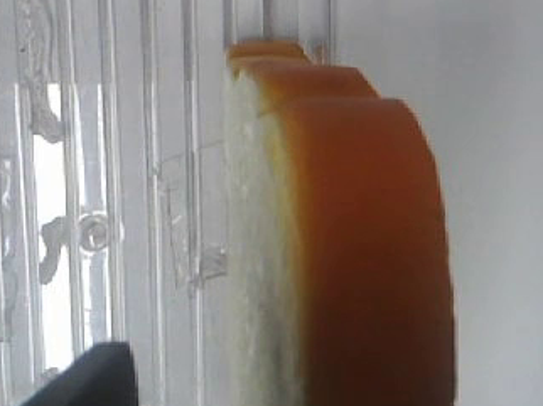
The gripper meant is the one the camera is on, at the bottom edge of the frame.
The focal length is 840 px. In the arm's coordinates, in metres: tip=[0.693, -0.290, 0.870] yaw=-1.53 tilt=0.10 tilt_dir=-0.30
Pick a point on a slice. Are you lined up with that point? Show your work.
Slice: pixel (341, 285)
Going straight down, the gripper lands at: (355, 390)
Gap right in the image ≈ -0.002 m
Gap up in the image ≈ 0.018 m
Image right, in the arm's axes = (cos(yaw), sin(yaw)) = (cos(-1.53), sin(-1.53)) = (0.041, -0.999)
Image up, in the arm's axes = (-sin(yaw), cos(yaw)) = (0.999, 0.041)
Move = gap right × image right + gap up × image up = -0.002 × (0.041, -0.999) + 0.018 × (0.999, 0.041) = (0.018, 0.003) m
New position = tip + move = (0.693, -0.290) + (0.018, 0.003) = (0.711, -0.287) m
Distance to move = √(0.018² + 0.003²) = 0.018 m
Lined up (within 0.02 m)? 0.018 < 0.02, so yes
